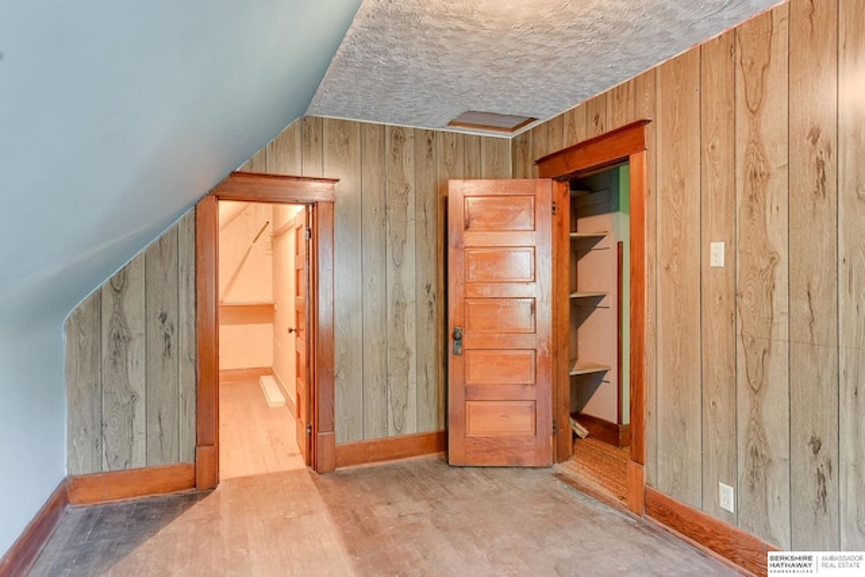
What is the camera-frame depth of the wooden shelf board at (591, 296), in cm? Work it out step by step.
Opposite edges: (570, 297), (607, 294)
True span parallel to the image plane ≈ 30.6 cm
Span in the image = √((607 - 570)² + (297 - 294)²) = 37 px
Focal length ≈ 500 px
Depth = focal length · true span / span in the image = 500 · 30.6 / 37 = 413.5 cm
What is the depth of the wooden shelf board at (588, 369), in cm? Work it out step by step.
Opposite edges: (570, 370), (611, 366)
True span parallel to the image plane ≈ 33.4 cm
Span in the image = √((611 - 570)² + (370 - 366)²) = 41 px
Depth = focal length · true span / span in the image = 500 · 33.4 / 41 = 407.3 cm
